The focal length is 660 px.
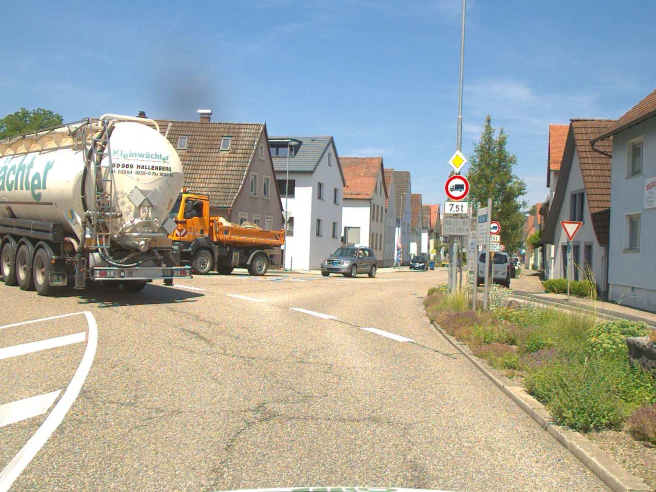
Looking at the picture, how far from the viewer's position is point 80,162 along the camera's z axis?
1335 cm

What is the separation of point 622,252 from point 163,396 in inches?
900

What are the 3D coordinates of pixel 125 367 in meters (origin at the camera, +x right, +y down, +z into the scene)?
(-2.37, 1.36, 7.70)

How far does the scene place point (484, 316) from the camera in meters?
12.0

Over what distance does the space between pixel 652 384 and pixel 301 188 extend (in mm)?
43316

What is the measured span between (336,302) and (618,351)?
996cm

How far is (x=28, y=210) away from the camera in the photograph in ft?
53.4

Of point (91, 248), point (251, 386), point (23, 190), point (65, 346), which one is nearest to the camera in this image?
point (251, 386)

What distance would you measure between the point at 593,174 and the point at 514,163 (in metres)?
5.29

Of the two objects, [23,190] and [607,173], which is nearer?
[23,190]

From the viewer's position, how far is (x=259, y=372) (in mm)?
7669

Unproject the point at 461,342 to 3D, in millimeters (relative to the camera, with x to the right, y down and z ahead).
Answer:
(2004, 1381, 10048)

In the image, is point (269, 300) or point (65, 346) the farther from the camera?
point (269, 300)

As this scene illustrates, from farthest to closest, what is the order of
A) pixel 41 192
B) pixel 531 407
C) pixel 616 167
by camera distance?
pixel 616 167
pixel 41 192
pixel 531 407

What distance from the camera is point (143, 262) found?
14.0 metres

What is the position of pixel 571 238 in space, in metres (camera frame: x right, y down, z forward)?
(11.64, -0.33, 31.95)

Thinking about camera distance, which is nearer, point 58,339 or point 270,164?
point 58,339

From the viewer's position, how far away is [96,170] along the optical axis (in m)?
13.2

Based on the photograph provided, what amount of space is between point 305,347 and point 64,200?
7334 millimetres

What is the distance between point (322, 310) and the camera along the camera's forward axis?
14.2 m

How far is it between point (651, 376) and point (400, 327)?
6173mm

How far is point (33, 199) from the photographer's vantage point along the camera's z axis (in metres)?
15.6

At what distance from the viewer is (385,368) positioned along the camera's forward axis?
8.18m
